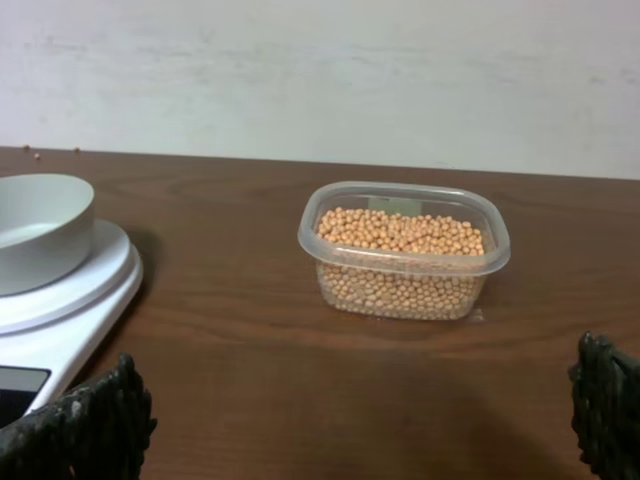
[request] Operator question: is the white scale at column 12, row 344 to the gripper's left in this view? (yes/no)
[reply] Yes.
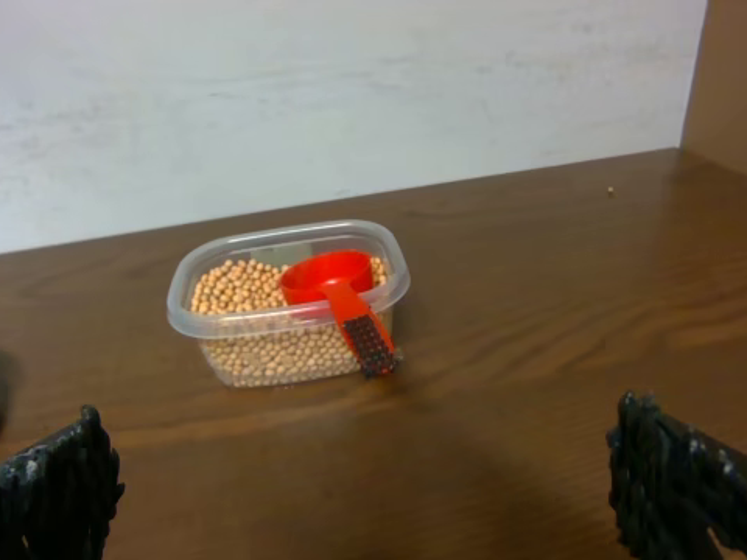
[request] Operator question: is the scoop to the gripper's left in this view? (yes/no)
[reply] Yes.
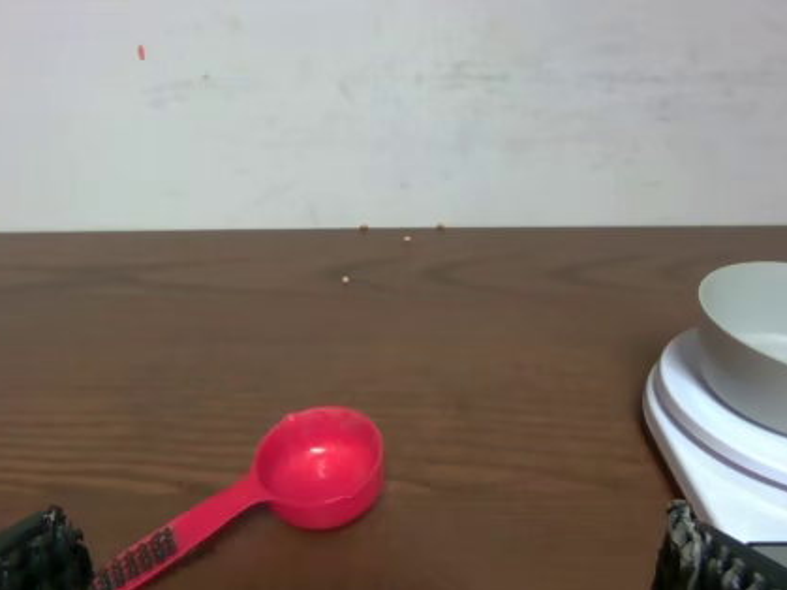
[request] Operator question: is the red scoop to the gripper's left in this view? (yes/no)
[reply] Yes.
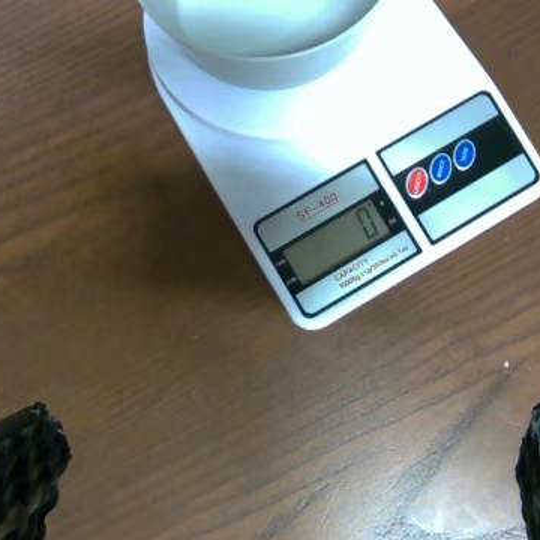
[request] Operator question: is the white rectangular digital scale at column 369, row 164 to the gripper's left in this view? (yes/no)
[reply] No.
